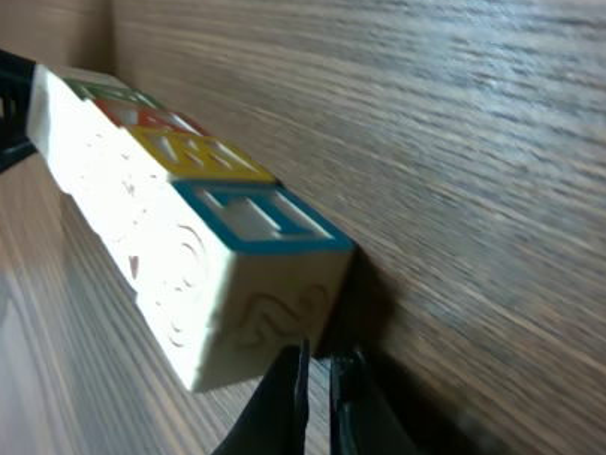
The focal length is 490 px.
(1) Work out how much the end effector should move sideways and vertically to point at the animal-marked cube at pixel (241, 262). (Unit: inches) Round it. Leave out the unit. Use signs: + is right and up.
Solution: +0, +1
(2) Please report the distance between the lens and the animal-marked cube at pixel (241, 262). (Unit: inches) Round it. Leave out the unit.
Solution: 3
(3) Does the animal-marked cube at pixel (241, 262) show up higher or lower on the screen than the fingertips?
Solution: higher
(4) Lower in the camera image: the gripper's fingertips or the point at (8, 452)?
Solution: the point at (8, 452)
